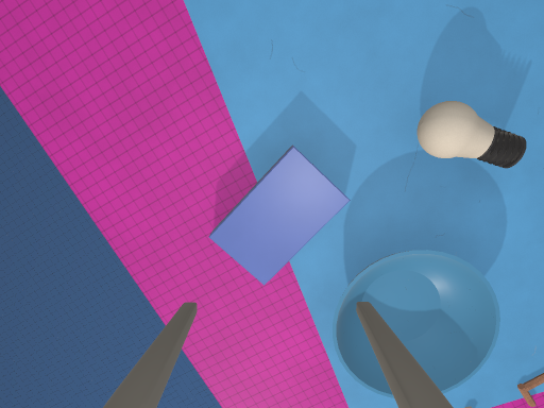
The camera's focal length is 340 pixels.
Measured from the camera, the bowl seen at (422, 316) is 11.9 inches away.
From the box seen at (278, 216) to the bulb seen at (468, 136) it is 5.7 inches.
The camera sees the point at (414, 217) at a depth of 11.3 inches.
The picture puts the bulb seen at (468, 136) at a depth of 9.2 inches.
The extra depth of the point at (294, 315) over the box seen at (278, 216) is 1.7 inches.
Judging by eye, the point at (115, 16) is 10.2 inches from the camera.
Looking at the point at (500, 143) and the point at (520, 346), the camera sits closer to the point at (500, 143).
